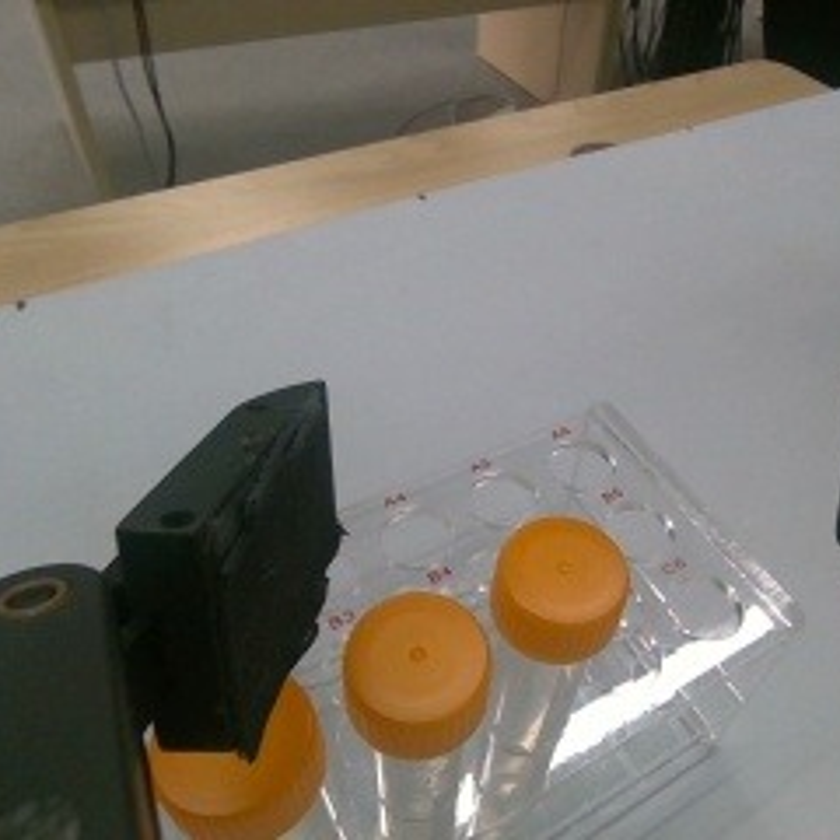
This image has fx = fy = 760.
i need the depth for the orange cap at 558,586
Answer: 11.5 cm
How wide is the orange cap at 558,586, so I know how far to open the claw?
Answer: 1.9 cm
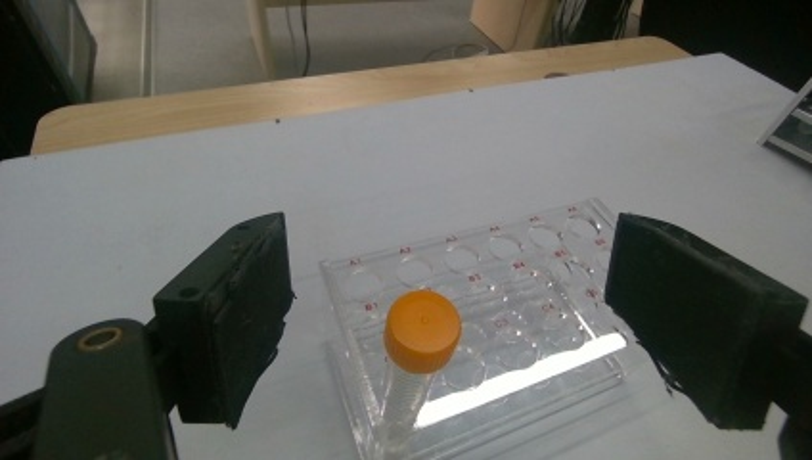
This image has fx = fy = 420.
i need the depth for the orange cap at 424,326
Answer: 11.2 cm
